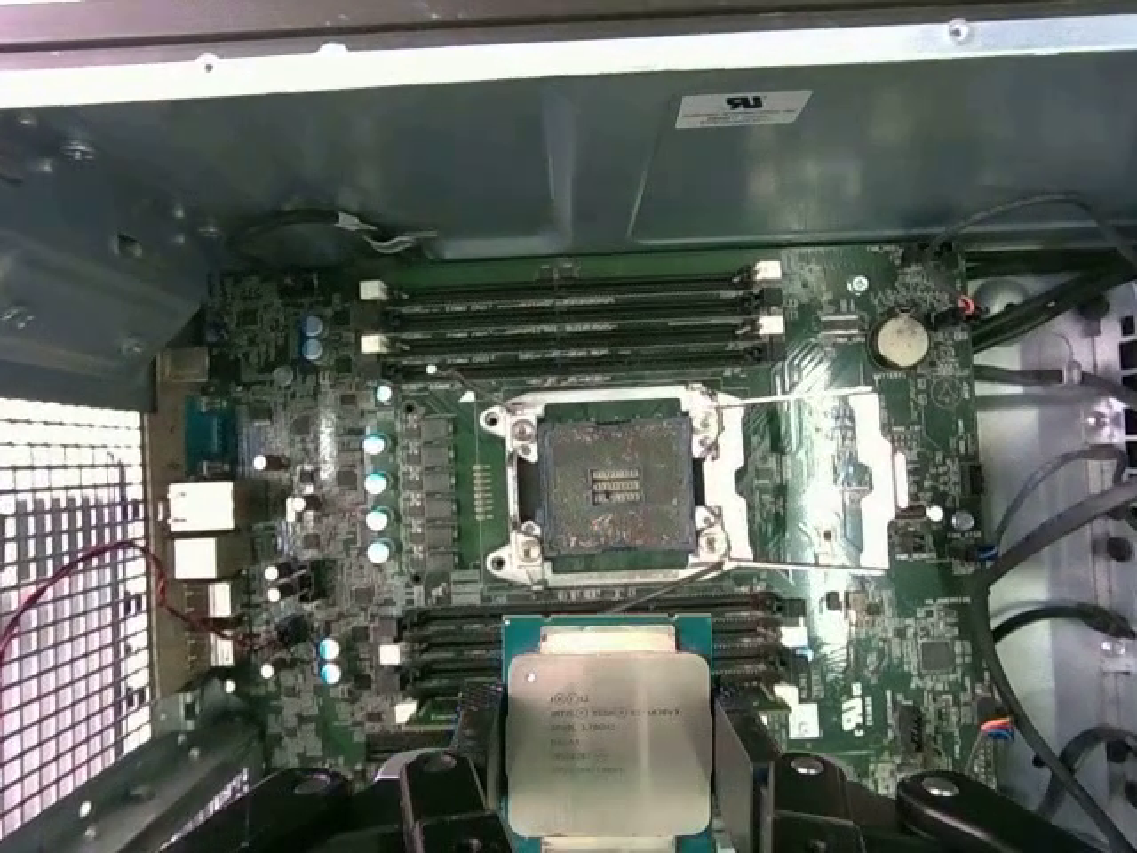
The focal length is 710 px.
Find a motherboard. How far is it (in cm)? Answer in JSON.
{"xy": [487, 443], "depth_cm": 27.5}
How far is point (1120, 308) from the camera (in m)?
0.280
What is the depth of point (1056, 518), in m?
0.225
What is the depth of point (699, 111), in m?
0.168
